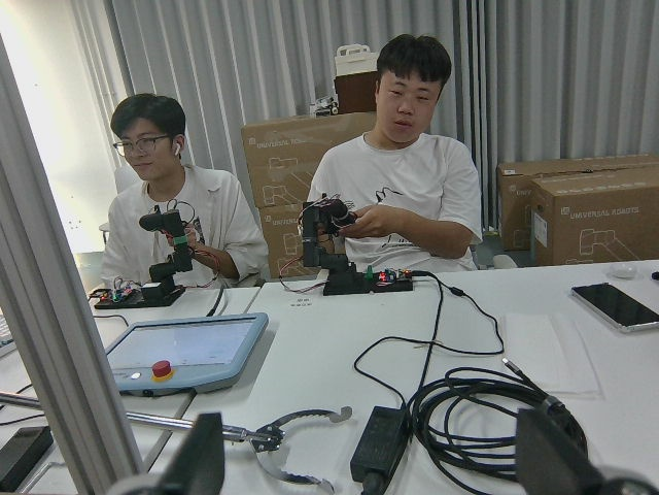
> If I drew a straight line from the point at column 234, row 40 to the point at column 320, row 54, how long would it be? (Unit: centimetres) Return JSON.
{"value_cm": 56.2}
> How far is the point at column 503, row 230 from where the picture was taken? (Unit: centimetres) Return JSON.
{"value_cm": 296.6}
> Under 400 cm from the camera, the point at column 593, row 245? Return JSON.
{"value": true}
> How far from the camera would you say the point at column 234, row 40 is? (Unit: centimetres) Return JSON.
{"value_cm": 305.5}
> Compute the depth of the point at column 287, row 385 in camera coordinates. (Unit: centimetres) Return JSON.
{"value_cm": 76.9}
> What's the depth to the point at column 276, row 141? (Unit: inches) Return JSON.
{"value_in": 109.0}
